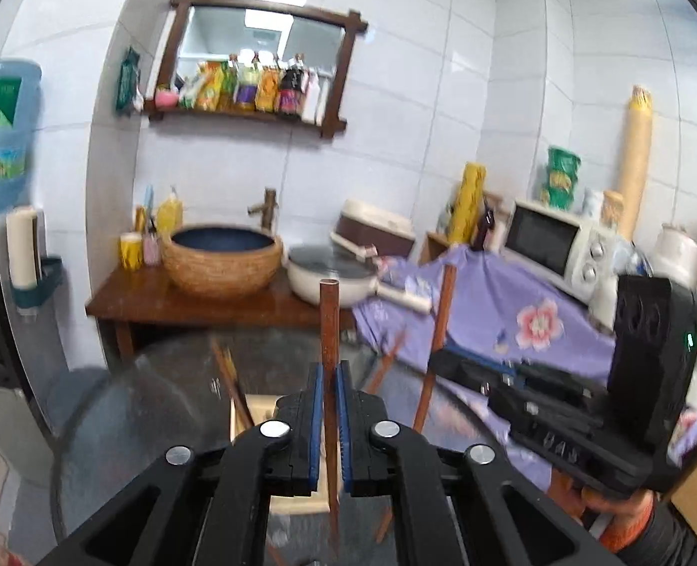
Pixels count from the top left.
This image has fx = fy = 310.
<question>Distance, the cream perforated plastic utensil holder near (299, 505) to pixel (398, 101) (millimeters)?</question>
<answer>1365</answer>
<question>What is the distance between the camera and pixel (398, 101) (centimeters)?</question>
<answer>113.0</answer>
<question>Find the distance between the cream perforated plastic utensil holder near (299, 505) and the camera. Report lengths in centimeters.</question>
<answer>32.1</answer>
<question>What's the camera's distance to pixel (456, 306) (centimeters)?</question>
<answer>100.3</answer>
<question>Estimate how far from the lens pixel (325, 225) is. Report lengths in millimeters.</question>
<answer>1249</answer>
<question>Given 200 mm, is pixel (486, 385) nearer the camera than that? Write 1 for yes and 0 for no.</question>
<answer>1</answer>
